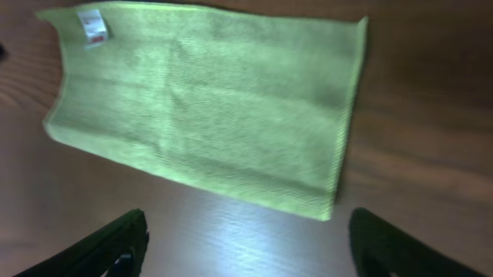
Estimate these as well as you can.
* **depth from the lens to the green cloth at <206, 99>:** 230 millimeters.
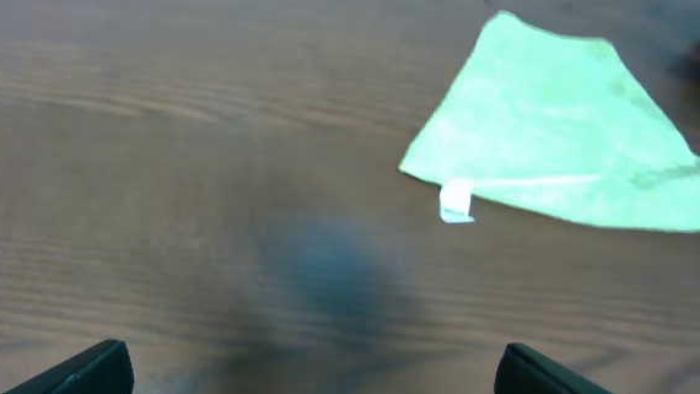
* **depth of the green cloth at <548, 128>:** 371 millimeters.
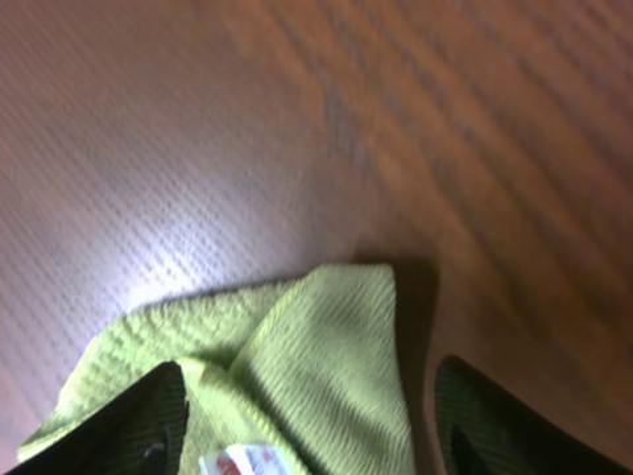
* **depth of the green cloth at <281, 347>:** 146 millimeters.
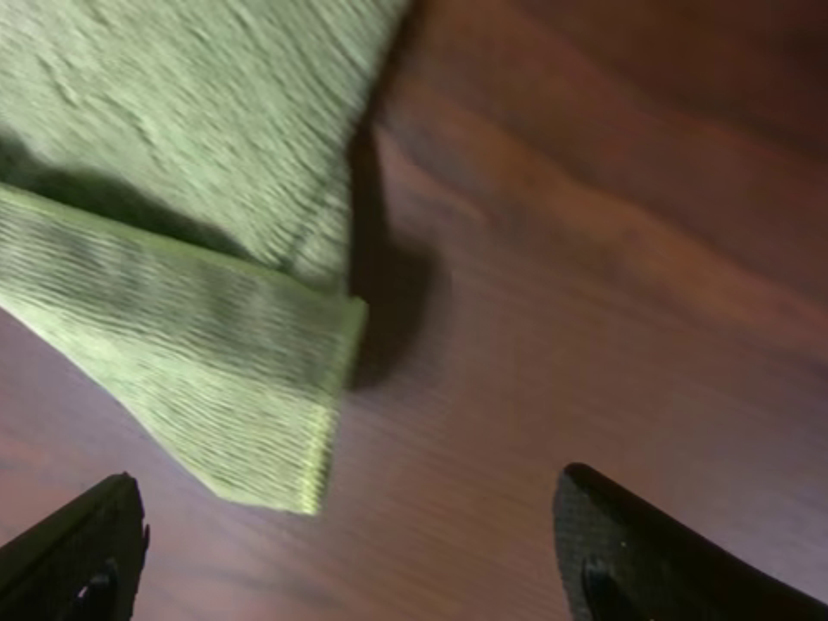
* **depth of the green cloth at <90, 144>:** 170 millimeters.
